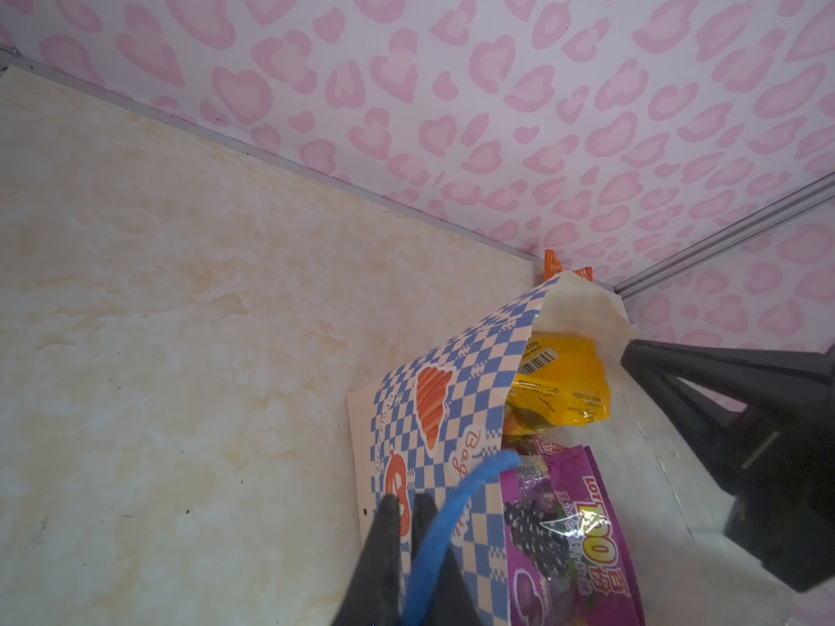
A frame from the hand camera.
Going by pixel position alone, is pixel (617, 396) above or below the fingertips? above
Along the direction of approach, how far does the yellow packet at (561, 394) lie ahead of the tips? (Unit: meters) roughly 0.17 meters
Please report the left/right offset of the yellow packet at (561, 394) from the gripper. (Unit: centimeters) right by 13 centimeters
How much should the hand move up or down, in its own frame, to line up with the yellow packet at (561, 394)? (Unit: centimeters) down by 10 centimeters
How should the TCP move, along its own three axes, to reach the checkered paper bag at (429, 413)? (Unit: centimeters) right by 2 centimeters / down by 7 centimeters / forward by 12 centimeters
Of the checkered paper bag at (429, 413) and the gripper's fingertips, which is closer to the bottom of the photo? the gripper's fingertips
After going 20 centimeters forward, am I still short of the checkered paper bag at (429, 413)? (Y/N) N
